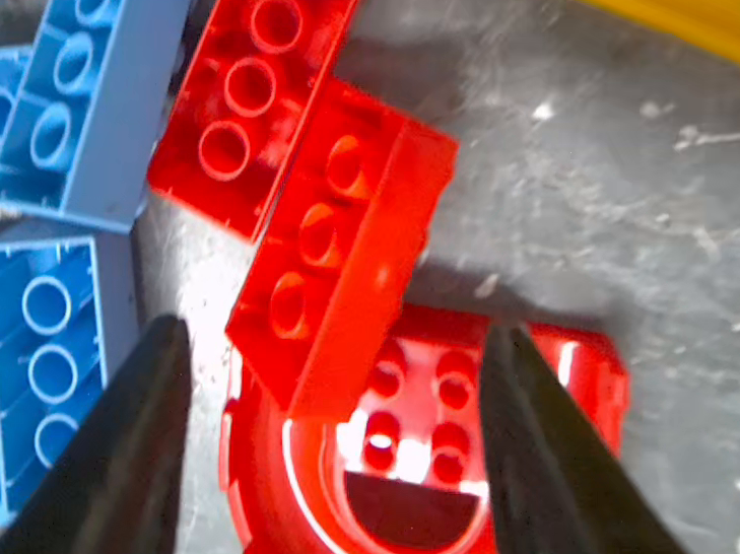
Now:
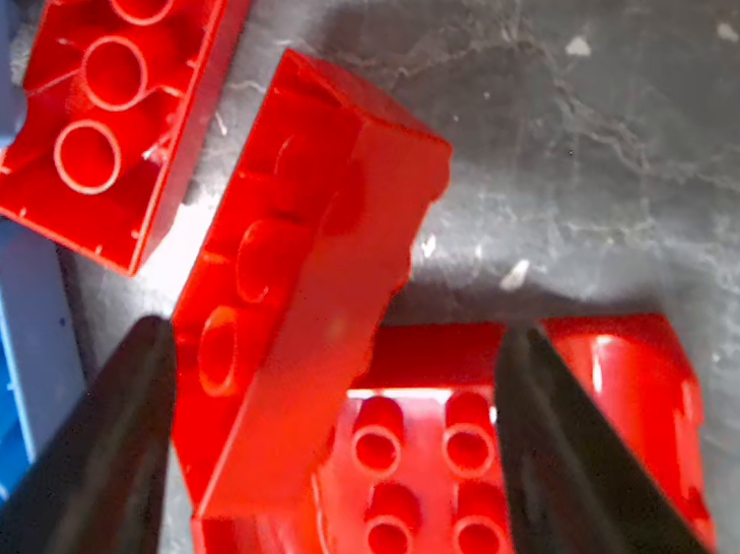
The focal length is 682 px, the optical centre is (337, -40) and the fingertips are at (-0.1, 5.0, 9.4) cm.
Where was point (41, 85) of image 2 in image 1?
[190, 95]
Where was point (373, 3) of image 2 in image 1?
[393, 66]
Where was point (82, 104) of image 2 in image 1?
[223, 110]
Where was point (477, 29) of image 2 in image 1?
[469, 93]
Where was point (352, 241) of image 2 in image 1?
[393, 216]
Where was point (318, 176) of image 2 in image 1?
[364, 174]
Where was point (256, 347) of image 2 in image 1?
[321, 299]
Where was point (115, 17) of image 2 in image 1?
[254, 46]
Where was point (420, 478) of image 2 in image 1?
[414, 410]
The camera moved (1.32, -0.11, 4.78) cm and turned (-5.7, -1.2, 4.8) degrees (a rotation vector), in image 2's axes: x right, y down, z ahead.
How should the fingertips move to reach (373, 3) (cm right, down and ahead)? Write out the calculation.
Same point in image 1: (393, 66)
Lens distortion: small
Corrected for the turn = (393, 66) rotated by (5.7, 1.2, -4.8) degrees = (413, -8)
Disparity in x = 413 - 373 = 40 px
Pixels from centre = 413 - 337 = 76 px
Depth = (focal length * move right - pixels from centre * move ahead) / disparity = (682 * 1.32 - 76 * 4.78) / 40 = (900.24 - 363.28) / 40 = 536.96 / 40 = 13.4 cm
Right of the camera = (x - centre x) * depth / focal length = (373 - 337) * 13.4 / 682 = 0.7 cm
Down from the camera = (y - centre y) * depth / focal length = (3 - (-40)) * 13.4 / 682 = 0.8 cm
From the fingertips = (right, down, depth) - fingertips = (0.7, 0.8, 13.4) - (-0.1, 5.0, 9.4) = (0.8, -4.2, 4.0) cm
If I closed now, would that point be between the fingertips? no
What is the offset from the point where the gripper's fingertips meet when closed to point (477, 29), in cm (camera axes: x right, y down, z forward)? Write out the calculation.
Same point in image 1: (469, 93)
Lens distortion: small, but non-square pixels can throw off triangulation
Depth by eye ~ 13.4 cm
Right of the camera = (x - centre x) * depth / focal length = (477 - 337) * 13.4 / 682 = 2.8 cm
Down from the camera = (y - centre y) * depth / focal length = (29 - (-40)) * 13.4 / 682 = 1.4 cm
From the fingertips = (right, down, depth) - fingertips = (2.8, 1.4, 13.4) - (-0.1, 5.0, 9.4) = (2.9, -3.6, 4.0) cm
If I closed now, would that point be between the fingertips? no
